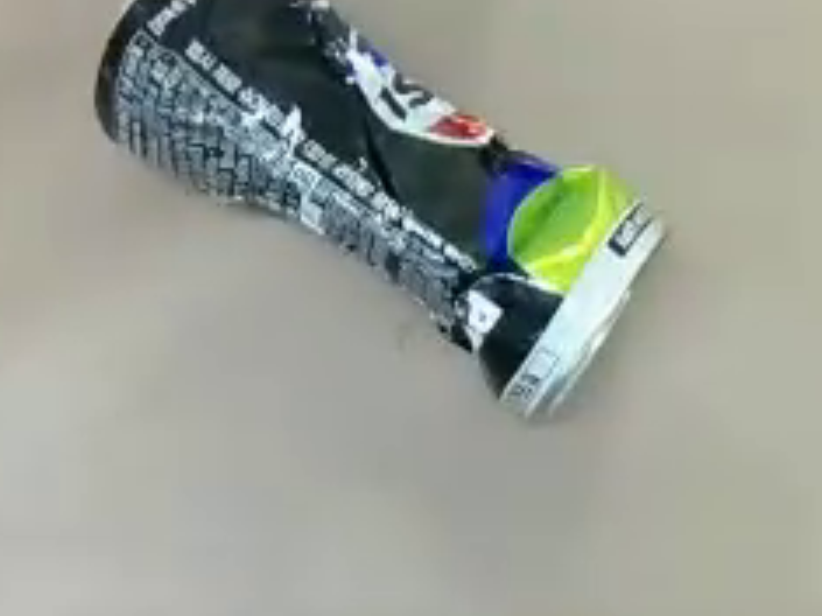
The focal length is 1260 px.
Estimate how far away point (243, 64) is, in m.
0.27
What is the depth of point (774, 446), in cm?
29.9
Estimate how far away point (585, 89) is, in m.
0.31
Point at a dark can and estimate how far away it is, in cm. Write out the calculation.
Position in the image: (243, 85)
Endpoints: (130, 1), (611, 326)
Size in the image = sqrt((611 - 130)^2 + (326 - 1)^2) = 581 px
Physical size: about 12.5 cm
Distance from the camera = focal length * physical size / size in the image = 1260 * 12.5 / 581 = 27.1 cm
